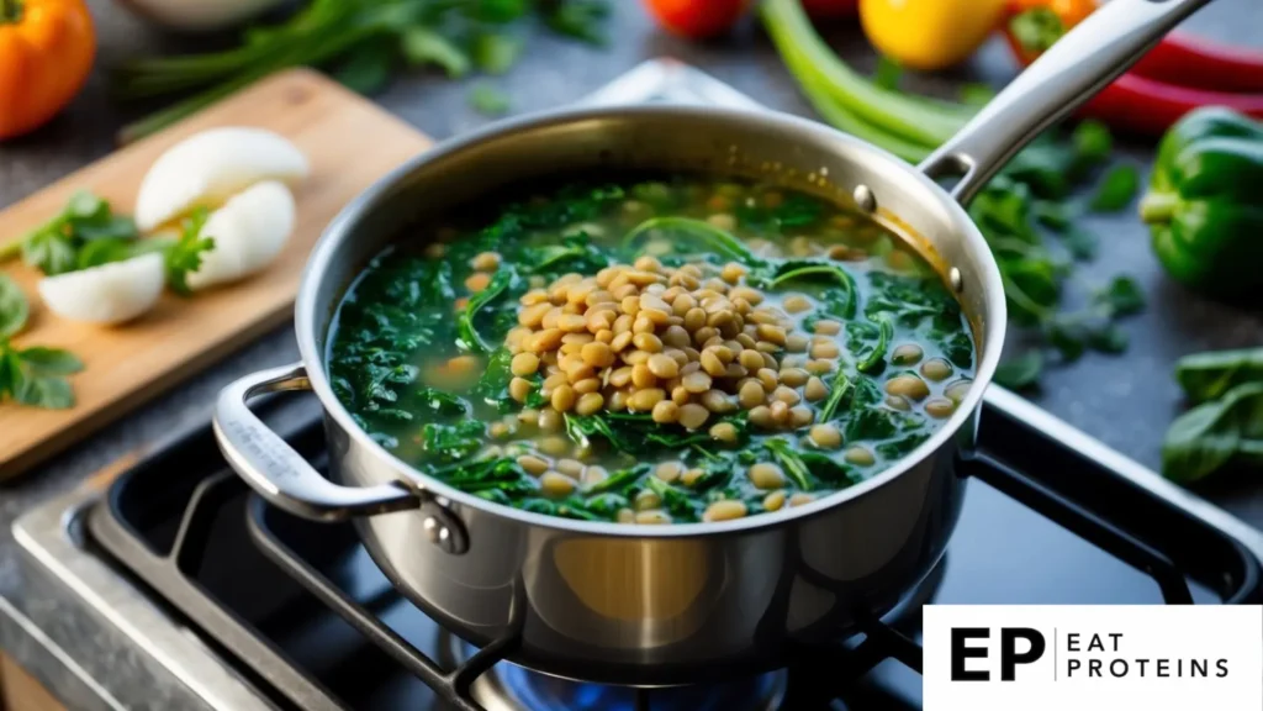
For the sliced white onion at x=213, y=170 versus the pot side handle at x=286, y=463, the deeper object is the sliced white onion.
Lengthwise, the lentil soup comes in at around 21cm.
The span of the sliced white onion at x=213, y=170 along its longest direction is 7cm.
As the crow flies, the sliced white onion at x=213, y=170 to the lentil soup at x=651, y=348 is 28cm.
